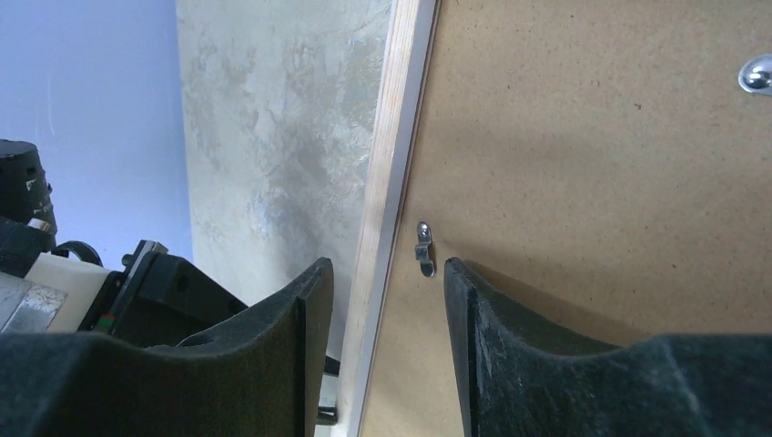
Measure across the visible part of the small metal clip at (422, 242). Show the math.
Actual size ≈ 2.4 cm
Edge pixels: (421, 222), (426, 276)
Apparent size = √((426 − 421)² + (276 − 222)²) = 54 px
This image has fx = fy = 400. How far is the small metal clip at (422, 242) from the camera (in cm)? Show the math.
Depth = focal length × actual size / apparent size = 400 × 2.4 / 54 = 17.8 cm
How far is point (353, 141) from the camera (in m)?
0.207
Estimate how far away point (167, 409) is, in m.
0.045
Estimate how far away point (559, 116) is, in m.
0.122
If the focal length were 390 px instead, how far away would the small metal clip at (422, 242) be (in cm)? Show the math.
Depth = focal length × actual size / apparent size = 390 × 2.4 / 54 = 17.3 cm
